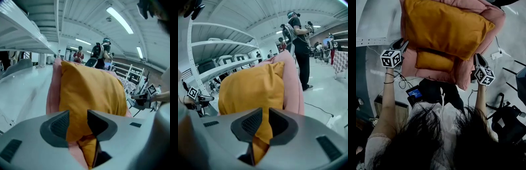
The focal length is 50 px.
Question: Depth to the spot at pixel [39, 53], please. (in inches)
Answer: 42.9

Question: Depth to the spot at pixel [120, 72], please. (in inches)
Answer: 156.3

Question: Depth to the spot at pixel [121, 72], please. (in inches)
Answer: 155.9

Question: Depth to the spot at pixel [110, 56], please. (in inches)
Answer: 46.8

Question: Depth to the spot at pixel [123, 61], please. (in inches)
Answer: 153.3

